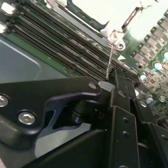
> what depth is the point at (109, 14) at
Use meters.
0.185 m
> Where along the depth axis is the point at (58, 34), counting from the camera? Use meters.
0.204 m
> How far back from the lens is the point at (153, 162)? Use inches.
3.1 in
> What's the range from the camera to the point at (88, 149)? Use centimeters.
7.4 cm
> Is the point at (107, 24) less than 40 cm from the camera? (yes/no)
yes
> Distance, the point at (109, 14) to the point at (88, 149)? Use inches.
5.7 in
